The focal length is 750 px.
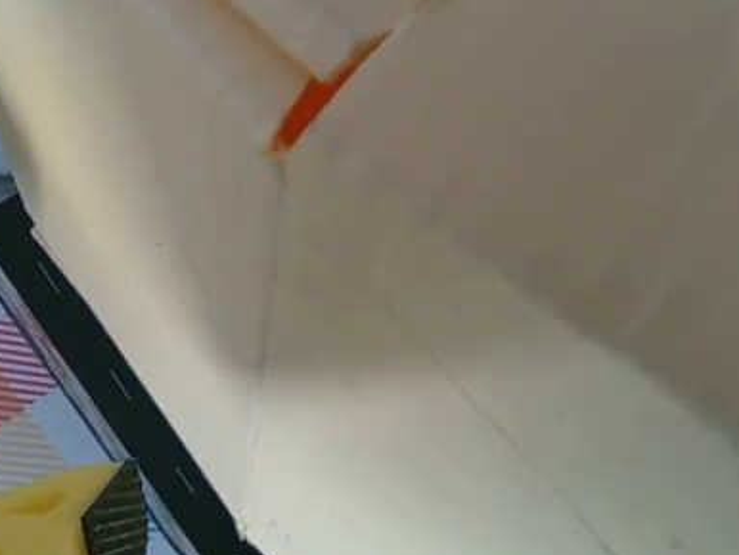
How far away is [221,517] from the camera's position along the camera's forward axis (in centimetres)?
50.2

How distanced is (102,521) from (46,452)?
0.706 m

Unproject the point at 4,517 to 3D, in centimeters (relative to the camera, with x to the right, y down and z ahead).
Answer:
(-3.6, 2.4, 7.5)

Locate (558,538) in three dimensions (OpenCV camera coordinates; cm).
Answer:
(1.7, 2.4, 7.2)

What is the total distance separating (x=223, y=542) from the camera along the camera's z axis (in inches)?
19.93

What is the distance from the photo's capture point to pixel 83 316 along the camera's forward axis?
17.34 inches

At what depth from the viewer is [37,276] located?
1.388ft

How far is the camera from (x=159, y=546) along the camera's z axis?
2.439 feet

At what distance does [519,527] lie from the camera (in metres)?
0.075

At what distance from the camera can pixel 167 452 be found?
18.92 inches

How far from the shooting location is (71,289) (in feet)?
1.425

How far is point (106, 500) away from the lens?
0.080 m

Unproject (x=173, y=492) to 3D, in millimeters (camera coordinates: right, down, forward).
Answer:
(-125, 136, 484)
